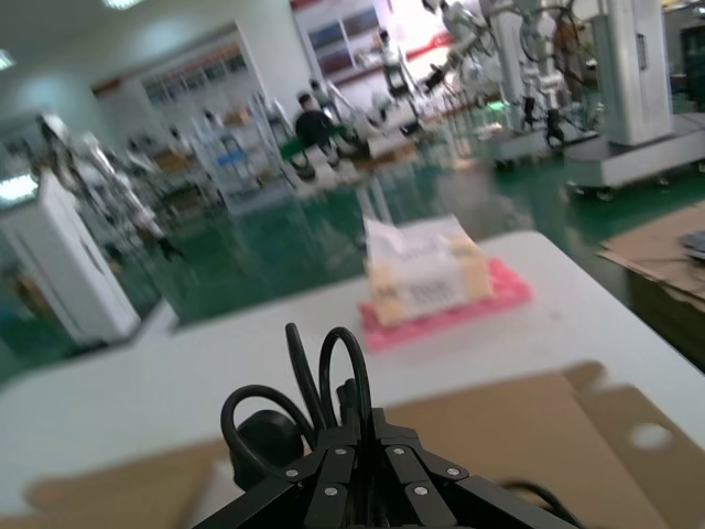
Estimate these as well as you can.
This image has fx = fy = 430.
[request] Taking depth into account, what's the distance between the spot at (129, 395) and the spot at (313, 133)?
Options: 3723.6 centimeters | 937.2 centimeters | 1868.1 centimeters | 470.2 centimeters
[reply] 470.2 centimeters
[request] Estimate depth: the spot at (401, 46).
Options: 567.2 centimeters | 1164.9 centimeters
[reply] 567.2 centimeters
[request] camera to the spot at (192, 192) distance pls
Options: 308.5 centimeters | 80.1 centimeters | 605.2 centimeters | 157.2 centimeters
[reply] 605.2 centimeters
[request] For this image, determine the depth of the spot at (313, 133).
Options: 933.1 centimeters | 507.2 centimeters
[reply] 507.2 centimeters
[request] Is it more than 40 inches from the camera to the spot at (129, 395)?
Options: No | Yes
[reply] No
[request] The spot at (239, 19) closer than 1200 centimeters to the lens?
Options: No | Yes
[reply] Yes
